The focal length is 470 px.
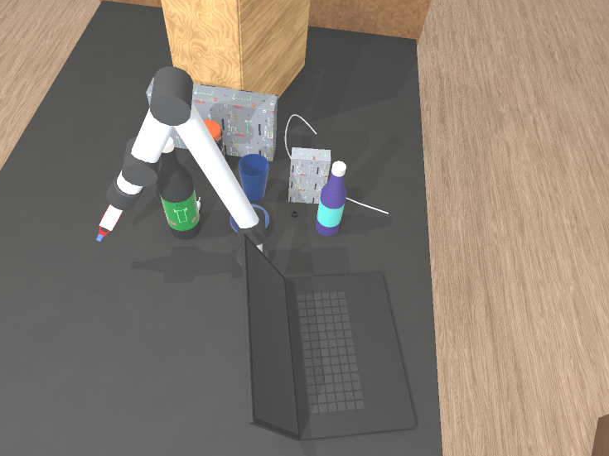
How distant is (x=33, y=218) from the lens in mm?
1159

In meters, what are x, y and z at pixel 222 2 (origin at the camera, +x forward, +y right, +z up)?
(1.027, -0.177, 0.488)

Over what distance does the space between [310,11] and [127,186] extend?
1.107 metres

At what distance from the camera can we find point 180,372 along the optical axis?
977 millimetres

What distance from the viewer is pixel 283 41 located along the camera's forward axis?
1.325 m

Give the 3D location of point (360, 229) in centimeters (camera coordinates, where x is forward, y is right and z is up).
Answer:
(121.3, 14.3, -0.4)

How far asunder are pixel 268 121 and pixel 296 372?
2.023 ft

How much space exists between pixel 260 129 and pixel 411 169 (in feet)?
1.456

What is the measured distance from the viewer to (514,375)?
196.5 centimetres

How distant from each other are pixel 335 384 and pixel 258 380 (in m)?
0.239

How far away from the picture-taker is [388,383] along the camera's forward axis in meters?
0.984

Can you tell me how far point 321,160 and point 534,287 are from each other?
5.178ft

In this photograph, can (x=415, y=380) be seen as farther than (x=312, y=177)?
No

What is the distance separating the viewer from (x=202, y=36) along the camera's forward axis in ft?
3.689

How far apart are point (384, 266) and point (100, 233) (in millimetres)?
649

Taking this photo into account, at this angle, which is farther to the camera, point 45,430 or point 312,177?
point 312,177

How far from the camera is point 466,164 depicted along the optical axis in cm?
262.6

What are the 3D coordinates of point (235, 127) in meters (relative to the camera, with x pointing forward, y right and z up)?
(1.230, -0.179, 0.263)

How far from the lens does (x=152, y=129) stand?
73.6 centimetres

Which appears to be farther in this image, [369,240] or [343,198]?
[369,240]

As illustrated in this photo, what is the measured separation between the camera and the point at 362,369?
996 millimetres
